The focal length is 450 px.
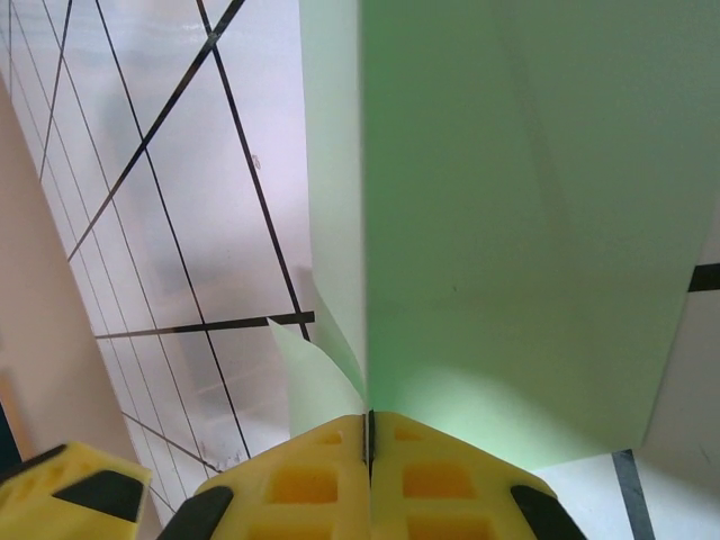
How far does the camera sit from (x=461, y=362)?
0.336 feet

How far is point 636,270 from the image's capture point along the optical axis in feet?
0.239

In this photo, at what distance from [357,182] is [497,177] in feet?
0.122

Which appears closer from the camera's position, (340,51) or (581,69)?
(581,69)

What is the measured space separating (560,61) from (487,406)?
71 millimetres

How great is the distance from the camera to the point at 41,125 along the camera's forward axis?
1.403ft

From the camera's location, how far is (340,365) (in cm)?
14.2

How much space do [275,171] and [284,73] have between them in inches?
1.20

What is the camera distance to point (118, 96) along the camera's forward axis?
238mm

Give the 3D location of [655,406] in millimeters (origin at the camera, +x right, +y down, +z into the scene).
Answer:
(51, 23, 76)

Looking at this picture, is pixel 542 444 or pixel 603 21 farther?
pixel 542 444

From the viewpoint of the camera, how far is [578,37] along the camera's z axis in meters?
0.069

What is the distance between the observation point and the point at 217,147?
0.169 m

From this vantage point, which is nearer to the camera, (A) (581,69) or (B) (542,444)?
(A) (581,69)

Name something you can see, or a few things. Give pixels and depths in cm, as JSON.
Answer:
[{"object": "paper", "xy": [506, 225], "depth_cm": 8.6}]

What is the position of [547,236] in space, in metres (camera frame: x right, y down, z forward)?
(0.035, -0.007, 0.082)

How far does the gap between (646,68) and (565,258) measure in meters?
0.032

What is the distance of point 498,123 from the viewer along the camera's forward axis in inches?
3.23
